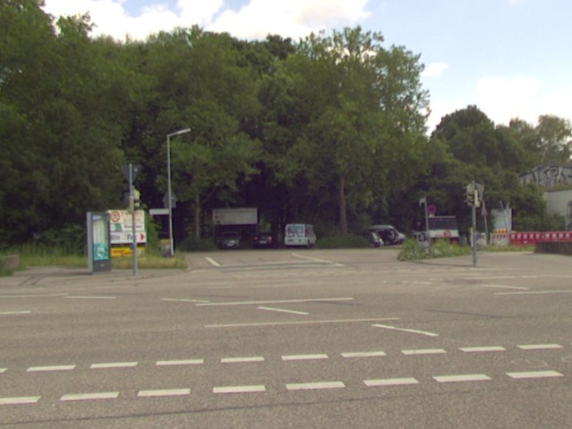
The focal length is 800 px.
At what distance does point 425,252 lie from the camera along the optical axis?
3837 cm

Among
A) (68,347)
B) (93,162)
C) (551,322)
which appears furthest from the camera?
(93,162)

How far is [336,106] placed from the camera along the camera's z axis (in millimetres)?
67774

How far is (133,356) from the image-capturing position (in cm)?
940

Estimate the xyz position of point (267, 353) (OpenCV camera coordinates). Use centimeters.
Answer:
(-21, 158, 930)

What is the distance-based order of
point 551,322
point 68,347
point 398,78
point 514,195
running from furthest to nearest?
1. point 398,78
2. point 514,195
3. point 551,322
4. point 68,347

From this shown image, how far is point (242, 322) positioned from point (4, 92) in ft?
170

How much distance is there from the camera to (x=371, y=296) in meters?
15.8

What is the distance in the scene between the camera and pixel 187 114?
61.0 m

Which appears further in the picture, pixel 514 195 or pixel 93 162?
pixel 514 195

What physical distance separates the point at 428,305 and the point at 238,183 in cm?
5927

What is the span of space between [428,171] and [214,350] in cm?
5292

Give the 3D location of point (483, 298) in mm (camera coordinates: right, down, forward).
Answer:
(3760, 1546, 15008)

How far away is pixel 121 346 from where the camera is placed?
33.4 ft

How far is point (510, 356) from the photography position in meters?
8.66

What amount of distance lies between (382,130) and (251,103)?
406 inches

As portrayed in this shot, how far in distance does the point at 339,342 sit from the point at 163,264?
2715 cm

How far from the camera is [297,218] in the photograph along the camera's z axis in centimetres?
7096

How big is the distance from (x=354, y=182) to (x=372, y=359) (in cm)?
5187

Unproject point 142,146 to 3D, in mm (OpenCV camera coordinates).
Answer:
(-11247, -5126, 63105)

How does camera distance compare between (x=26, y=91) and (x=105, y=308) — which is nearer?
(x=105, y=308)

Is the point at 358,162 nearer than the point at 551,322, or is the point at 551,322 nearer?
the point at 551,322

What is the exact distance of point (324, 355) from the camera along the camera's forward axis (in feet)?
29.5
